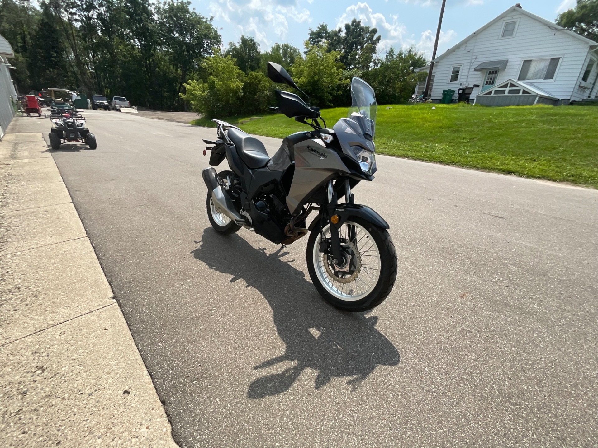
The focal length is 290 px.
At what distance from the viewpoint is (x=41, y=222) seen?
380cm

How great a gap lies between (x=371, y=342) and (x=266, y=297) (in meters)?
0.98

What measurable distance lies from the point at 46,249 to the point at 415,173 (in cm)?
732

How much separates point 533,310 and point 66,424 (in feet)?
11.1

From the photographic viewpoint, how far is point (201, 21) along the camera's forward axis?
1865 inches

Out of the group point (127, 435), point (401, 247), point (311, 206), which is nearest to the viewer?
point (127, 435)

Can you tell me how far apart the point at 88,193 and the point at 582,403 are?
6.57m

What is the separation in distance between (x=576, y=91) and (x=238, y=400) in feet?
95.0

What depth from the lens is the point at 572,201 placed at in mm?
5387

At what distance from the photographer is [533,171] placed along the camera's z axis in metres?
7.41

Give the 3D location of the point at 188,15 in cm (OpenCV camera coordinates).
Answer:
(-1785, -3371, 4669)

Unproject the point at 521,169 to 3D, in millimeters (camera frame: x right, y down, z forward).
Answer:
(5879, -1444, 7629)

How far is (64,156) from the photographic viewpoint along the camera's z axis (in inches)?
322

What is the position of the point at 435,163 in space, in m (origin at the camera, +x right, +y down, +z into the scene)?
(4.19, -1.86, 8.84)

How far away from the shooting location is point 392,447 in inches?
57.5

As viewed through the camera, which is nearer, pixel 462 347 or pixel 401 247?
pixel 462 347

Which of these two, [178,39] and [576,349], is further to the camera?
[178,39]

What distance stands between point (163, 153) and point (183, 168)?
2.60m

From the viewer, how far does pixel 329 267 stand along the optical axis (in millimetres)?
2525

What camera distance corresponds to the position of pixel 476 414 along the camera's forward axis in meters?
1.63

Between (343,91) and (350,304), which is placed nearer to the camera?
(350,304)

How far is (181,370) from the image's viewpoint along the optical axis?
1.86 m

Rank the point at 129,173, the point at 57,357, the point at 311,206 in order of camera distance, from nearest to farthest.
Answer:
the point at 57,357 → the point at 311,206 → the point at 129,173
